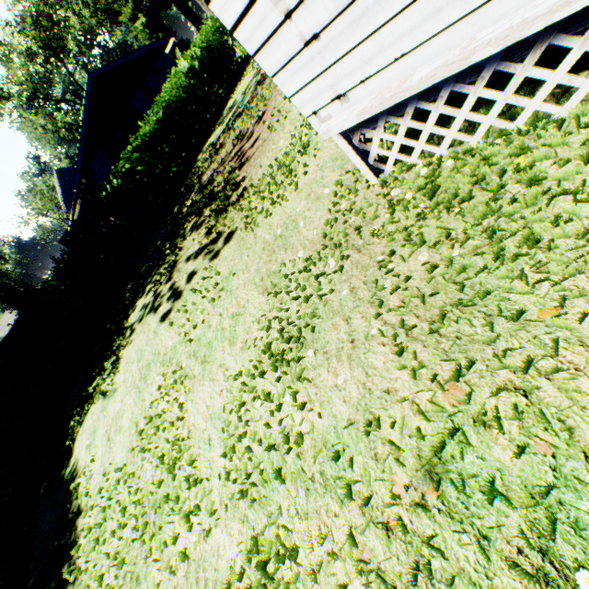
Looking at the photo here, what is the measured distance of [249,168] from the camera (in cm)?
725

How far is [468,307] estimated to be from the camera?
2068 millimetres

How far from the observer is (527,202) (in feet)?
6.84

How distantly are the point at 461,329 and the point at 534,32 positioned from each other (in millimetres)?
1799

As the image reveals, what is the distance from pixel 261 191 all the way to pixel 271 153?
4.22ft

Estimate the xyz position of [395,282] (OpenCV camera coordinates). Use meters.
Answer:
(0.91, -0.11, 2.65)

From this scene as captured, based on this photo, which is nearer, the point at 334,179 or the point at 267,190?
the point at 334,179

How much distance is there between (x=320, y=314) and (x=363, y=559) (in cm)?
195

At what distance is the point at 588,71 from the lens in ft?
7.50

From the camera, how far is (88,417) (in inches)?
288

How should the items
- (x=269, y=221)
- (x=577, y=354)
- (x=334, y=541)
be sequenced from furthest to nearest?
(x=269, y=221) > (x=334, y=541) > (x=577, y=354)

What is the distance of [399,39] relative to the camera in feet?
6.82

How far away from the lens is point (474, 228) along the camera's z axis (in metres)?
2.30

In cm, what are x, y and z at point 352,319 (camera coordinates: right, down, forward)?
(55, 24, 276)

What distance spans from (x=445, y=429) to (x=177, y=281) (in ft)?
21.9

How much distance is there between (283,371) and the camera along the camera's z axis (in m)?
3.07

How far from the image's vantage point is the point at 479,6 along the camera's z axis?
177 centimetres

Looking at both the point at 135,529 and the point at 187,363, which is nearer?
the point at 135,529

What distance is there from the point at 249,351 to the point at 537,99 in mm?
3623

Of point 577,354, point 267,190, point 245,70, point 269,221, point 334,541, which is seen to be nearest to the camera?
point 577,354

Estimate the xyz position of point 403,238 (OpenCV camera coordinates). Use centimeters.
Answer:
(102, -52, 275)

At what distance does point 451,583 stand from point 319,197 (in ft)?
13.4

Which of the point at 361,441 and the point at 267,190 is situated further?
the point at 267,190
